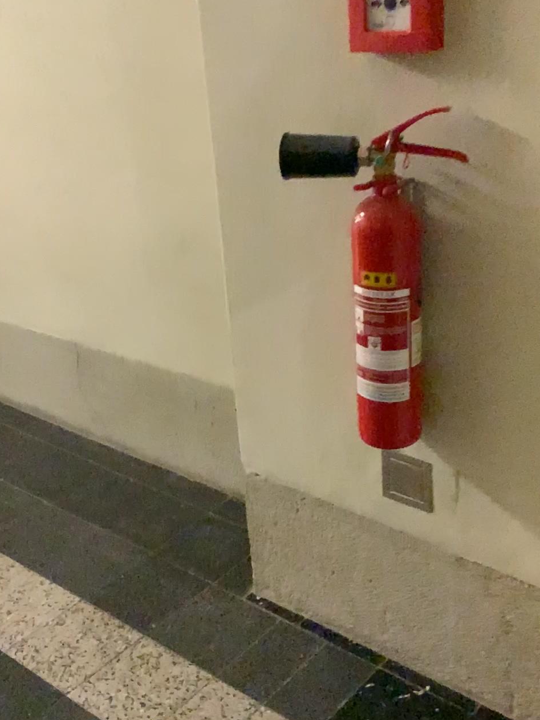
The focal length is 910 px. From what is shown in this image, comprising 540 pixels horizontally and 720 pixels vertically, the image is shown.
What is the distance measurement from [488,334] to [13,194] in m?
1.62

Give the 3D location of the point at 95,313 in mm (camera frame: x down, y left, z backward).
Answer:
(-127, 476, -2482)

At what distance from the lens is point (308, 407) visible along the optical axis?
66.0 inches

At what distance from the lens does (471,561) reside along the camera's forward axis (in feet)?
5.07

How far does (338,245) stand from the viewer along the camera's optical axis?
1.49 metres

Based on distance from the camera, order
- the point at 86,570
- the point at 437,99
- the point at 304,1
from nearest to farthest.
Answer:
the point at 437,99
the point at 304,1
the point at 86,570

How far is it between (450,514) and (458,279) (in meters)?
0.42

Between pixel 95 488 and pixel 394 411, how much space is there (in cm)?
120

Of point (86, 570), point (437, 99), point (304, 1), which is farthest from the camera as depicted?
point (86, 570)

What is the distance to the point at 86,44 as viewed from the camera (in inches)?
83.0

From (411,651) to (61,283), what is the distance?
1398 mm

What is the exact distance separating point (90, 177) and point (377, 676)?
1.36 meters

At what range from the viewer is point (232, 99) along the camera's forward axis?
5.01 ft

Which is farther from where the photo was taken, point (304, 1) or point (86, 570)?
point (86, 570)

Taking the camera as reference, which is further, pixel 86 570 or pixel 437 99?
pixel 86 570

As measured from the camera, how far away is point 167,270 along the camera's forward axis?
2213mm

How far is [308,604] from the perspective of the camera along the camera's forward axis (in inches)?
73.8

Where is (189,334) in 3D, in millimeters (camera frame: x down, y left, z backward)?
(-62, 199, -2247)

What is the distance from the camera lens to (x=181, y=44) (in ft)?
6.29

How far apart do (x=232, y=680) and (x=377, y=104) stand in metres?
1.09

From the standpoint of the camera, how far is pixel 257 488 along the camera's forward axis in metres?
1.85

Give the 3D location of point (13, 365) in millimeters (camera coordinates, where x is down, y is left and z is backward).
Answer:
(15, 802, -2857)
